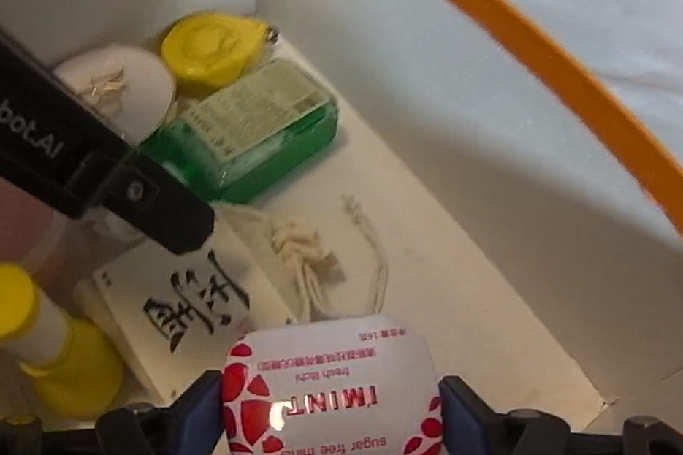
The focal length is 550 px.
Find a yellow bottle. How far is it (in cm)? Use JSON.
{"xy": [73, 364], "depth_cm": 16.8}
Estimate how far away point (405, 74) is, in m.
0.226
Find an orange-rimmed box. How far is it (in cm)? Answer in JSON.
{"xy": [564, 269], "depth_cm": 20.5}
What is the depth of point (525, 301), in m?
0.239
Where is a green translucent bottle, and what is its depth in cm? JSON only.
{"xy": [260, 127], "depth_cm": 23.5}
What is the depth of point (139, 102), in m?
0.238
